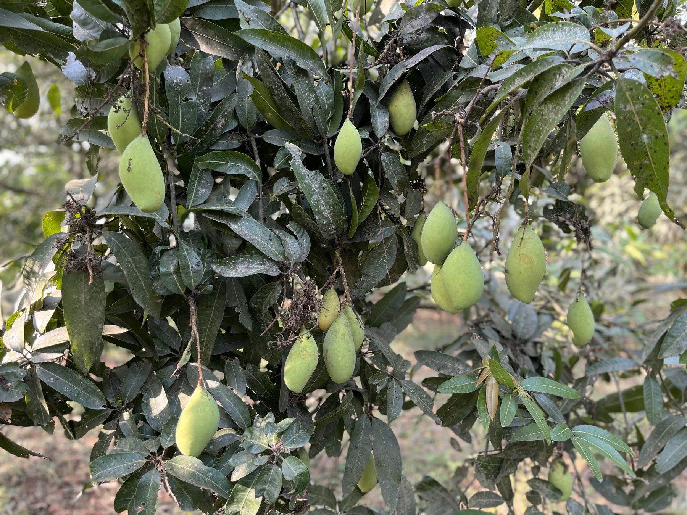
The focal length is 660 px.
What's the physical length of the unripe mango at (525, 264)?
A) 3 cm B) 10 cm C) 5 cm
B
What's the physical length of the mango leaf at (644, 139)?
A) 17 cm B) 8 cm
A
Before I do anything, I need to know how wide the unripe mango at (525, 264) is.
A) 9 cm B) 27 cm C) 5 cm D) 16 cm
C
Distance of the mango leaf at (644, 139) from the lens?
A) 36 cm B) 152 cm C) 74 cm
C
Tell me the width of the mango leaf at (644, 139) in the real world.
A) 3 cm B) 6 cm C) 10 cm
B
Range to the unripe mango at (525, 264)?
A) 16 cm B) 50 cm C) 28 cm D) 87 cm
D
